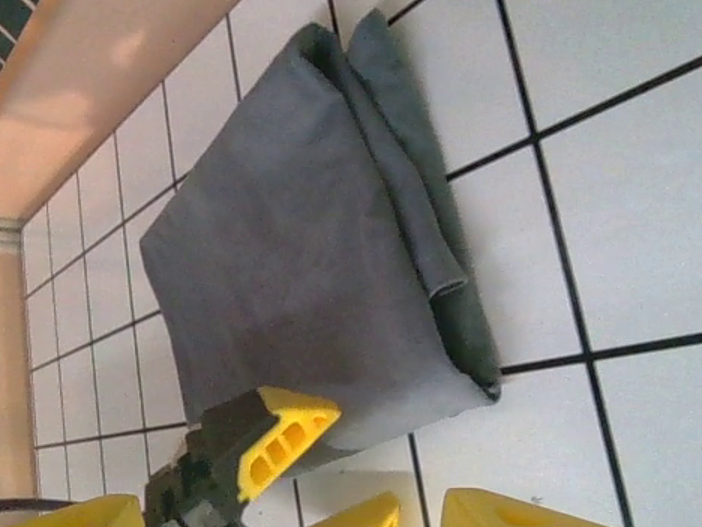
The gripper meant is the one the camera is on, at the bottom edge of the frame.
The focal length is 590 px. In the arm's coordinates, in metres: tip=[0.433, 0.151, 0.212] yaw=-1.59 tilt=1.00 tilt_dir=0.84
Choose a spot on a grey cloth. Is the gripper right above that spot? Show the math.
Grey cloth: at (306, 260)
Where the gripper would land: (693, 427)
Error right in the picture ~ -0.168 m
Error up in the picture ~ 0.085 m
Picture right, in the arm's axes = (cos(yaw), sin(yaw)) = (cos(-1.59), sin(-1.59)) = (-0.019, -1.000)
Picture up, in the arm's axes = (-sin(yaw), cos(yaw)) = (1.000, -0.019)
Move = error right * picture right + error up * picture up = -0.168 * (-0.019, -1.000) + 0.085 * (1.000, -0.019) = (0.088, 0.166) m
Target = tip + move = (0.433, 0.151) + (0.088, 0.166) = (0.521, 0.317) m
Distance to move = sqrt(0.088**2 + 0.166**2) = 0.188 m
Lined up (within 0.02 m)? 0.188 >= 0.02, so no
